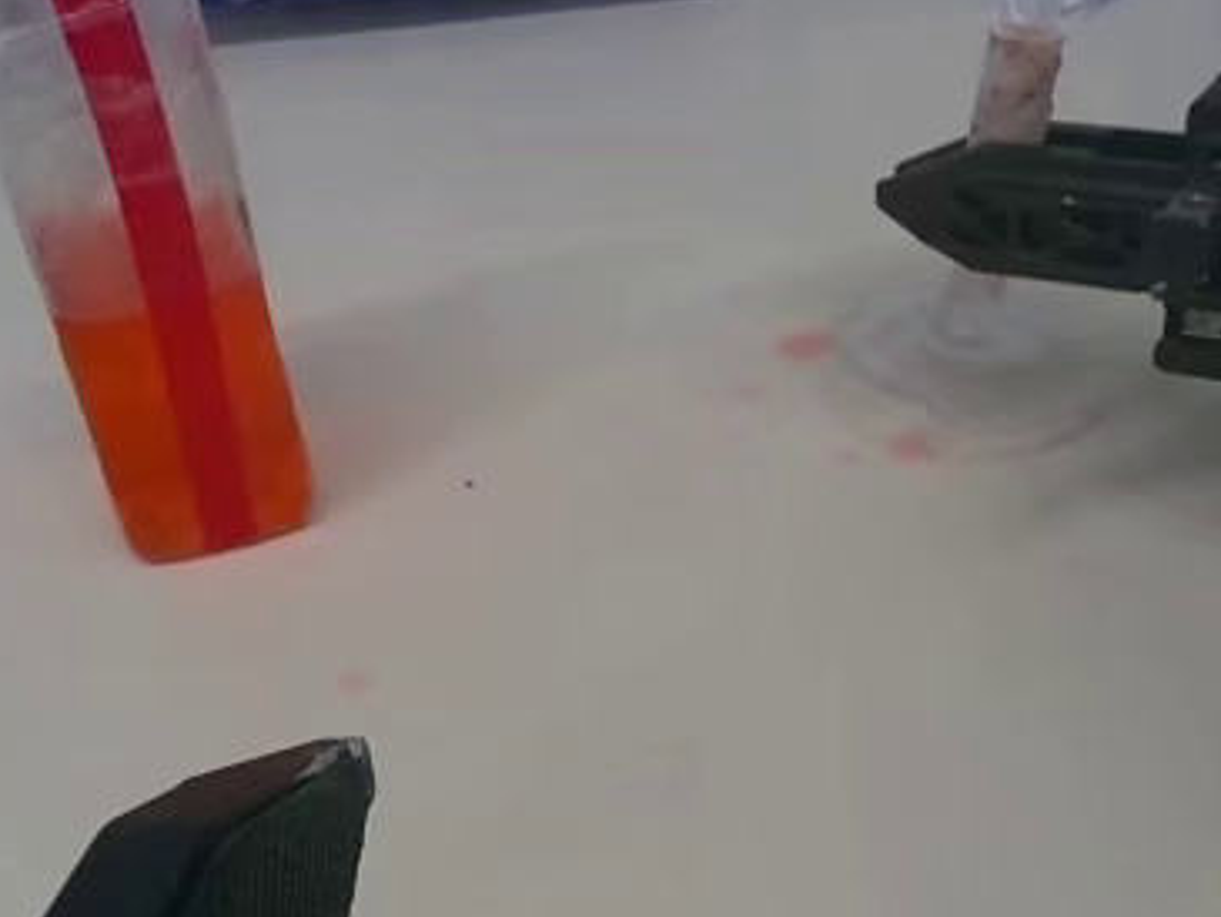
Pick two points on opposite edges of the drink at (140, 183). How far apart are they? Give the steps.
True size ~ 3.9 cm
Opposite edges: (16, 213), (237, 160)
Size in the image = sqrt((237 - 16)**2 + (213 - 160)**2) = 227 px
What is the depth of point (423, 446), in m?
0.32
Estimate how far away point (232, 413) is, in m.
0.27
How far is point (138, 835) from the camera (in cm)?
7.7
